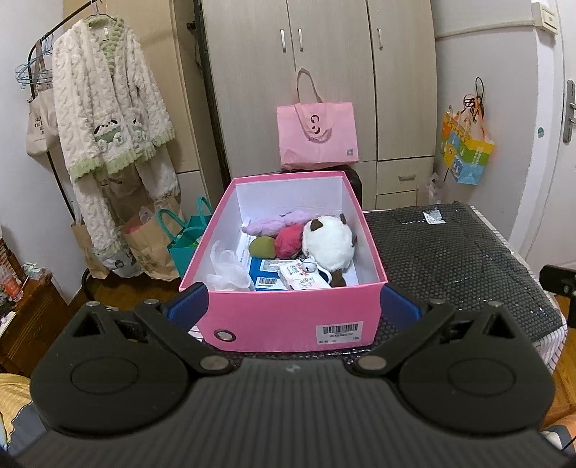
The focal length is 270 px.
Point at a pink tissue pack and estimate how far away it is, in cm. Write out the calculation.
Position in the image: (304, 279)
Edges: (278, 275), (321, 275)
Span in pixels = 321 − 278 = 43 px
Actual span ≈ 5.7 cm
Distance = focal length × actual span / span in pixels = 270 × 5.7 / 43 = 35.8 cm
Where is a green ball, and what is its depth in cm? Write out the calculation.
Position in the image: (261, 247)
Edges: (248, 247), (275, 247)
Span in pixels = 275 − 248 = 27 px
Actual span ≈ 4.3 cm
Distance = focal length × actual span / span in pixels = 270 × 4.3 / 27 = 43.0 cm
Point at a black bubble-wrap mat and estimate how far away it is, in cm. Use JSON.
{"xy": [449, 259], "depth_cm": 39.5}
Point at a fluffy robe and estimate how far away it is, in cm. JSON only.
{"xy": [107, 119], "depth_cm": 74.8}
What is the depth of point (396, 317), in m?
0.111
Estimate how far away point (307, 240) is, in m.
0.378
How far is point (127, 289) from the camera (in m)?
1.308
